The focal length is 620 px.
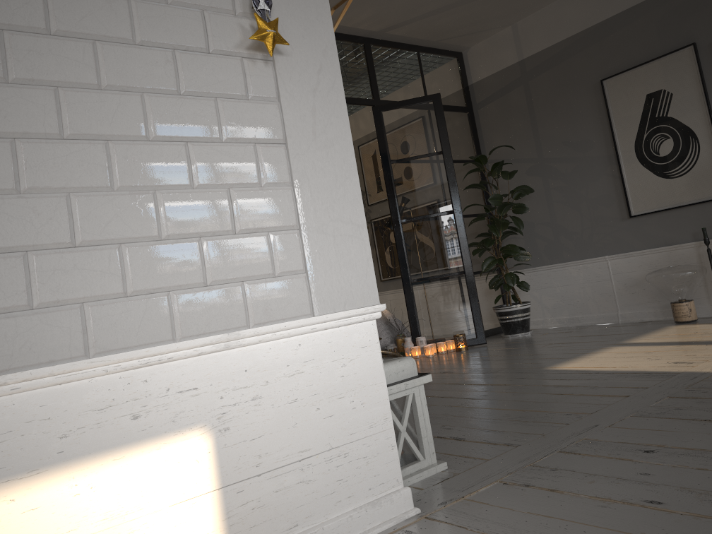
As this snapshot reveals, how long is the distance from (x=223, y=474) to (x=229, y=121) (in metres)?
0.87

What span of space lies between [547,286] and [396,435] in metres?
4.37

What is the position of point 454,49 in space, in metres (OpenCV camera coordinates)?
(1.04, -2.30, 6.47)

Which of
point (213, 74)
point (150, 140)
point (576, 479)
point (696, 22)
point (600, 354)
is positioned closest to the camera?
point (150, 140)

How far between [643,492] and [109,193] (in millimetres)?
1542

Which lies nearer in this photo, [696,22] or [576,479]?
[576,479]

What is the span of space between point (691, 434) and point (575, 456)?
0.39 m

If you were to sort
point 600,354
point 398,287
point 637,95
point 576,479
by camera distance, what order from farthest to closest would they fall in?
point 398,287 > point 637,95 > point 600,354 > point 576,479

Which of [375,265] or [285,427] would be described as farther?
[375,265]

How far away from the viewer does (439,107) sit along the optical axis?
18.5 ft

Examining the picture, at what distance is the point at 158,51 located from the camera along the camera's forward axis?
151cm

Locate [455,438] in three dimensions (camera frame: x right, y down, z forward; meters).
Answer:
(0.40, 0.68, 2.56)

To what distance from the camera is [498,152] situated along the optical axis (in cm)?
639

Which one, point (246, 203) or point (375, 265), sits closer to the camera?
point (246, 203)

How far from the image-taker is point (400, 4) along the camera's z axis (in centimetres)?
521

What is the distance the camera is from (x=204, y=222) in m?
1.52

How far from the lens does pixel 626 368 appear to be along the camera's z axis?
3431 mm

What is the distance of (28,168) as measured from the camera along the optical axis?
1.30 metres

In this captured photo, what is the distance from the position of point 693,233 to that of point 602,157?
101 centimetres

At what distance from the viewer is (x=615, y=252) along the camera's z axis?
217 inches

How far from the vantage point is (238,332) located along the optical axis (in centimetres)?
154

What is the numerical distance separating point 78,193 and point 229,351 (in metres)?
0.51

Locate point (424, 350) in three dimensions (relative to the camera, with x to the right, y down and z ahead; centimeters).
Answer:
(59, 72, 549)
